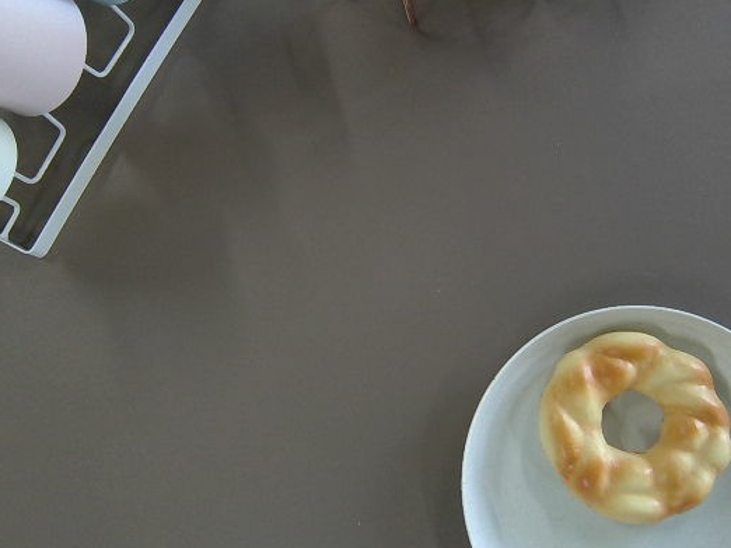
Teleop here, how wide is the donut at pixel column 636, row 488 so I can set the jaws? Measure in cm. Approx. 9.5 cm.
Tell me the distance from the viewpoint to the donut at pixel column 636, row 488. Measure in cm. Approx. 33.7 cm.
